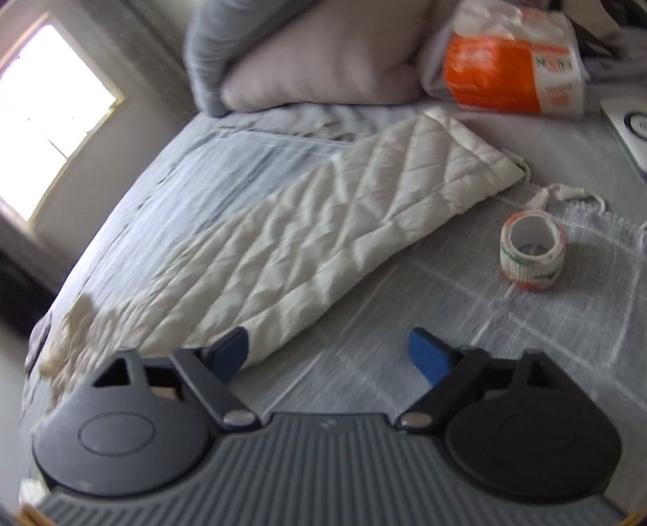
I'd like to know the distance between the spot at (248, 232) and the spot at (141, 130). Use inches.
93.6
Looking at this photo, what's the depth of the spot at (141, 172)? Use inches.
79.7
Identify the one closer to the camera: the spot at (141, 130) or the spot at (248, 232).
spot at (248, 232)
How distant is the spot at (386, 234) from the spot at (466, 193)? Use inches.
2.3
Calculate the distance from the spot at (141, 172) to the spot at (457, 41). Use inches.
98.6
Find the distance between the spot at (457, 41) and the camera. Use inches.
7.6
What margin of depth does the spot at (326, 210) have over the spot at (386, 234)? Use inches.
2.3
